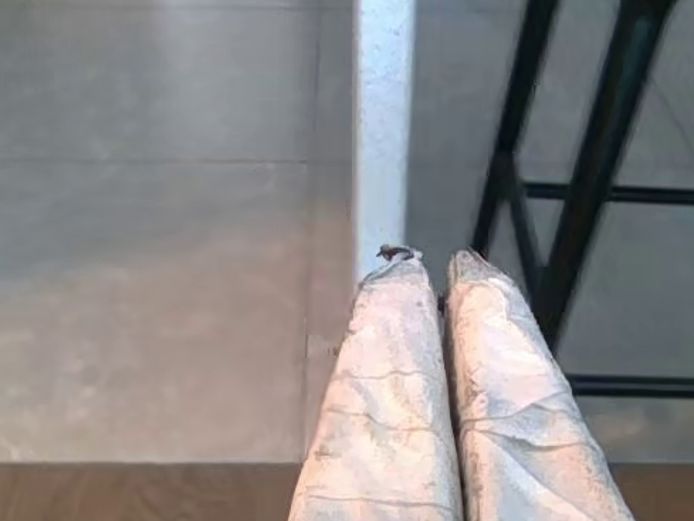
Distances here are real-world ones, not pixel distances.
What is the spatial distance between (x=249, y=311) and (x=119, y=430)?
0.247 metres

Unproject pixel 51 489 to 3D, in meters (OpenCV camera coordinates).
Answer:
(-0.312, 0.243, 0.960)

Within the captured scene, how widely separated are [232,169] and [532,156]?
488 mm

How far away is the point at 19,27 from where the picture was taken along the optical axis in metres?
1.900

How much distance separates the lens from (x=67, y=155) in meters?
1.507

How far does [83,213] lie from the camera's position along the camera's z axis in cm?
137.1

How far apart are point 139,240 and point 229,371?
1.018 ft

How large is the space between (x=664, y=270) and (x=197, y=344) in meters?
0.644

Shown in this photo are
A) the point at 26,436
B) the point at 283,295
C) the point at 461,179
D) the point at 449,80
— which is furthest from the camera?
the point at 449,80

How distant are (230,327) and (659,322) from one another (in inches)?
21.68

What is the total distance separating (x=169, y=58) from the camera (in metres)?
1.788

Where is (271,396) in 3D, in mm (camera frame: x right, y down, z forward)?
(-87, 160, 1068)

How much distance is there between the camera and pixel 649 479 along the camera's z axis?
976 millimetres

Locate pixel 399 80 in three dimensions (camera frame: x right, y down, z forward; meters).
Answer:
(0.041, -0.139, 0.731)

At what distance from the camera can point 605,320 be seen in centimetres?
118.6

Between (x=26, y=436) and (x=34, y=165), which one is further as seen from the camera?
(x=34, y=165)

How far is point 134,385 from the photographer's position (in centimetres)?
108.3

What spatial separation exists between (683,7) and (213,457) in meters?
1.507

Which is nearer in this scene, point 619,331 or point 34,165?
point 619,331

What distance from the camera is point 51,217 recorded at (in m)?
1.362

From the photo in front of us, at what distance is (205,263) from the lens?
1279mm

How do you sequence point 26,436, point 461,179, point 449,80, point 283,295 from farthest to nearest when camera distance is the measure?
point 449,80, point 461,179, point 283,295, point 26,436
